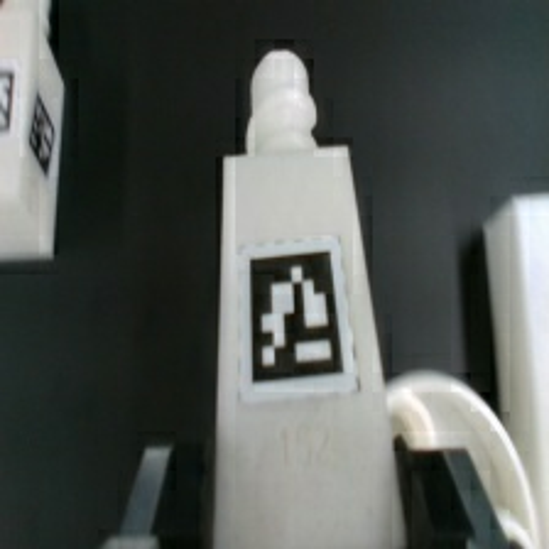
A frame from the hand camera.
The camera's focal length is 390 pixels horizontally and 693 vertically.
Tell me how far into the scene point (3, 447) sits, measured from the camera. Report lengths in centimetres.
Looks like 21 centimetres.
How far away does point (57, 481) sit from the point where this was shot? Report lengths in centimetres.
I'd say 21 centimetres.
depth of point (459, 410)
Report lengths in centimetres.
20 centimetres from the camera.
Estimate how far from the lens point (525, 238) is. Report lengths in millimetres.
Roughly 201 millimetres from the viewpoint.
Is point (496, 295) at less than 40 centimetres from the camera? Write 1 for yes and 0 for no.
1
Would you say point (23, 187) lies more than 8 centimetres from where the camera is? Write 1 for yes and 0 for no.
1
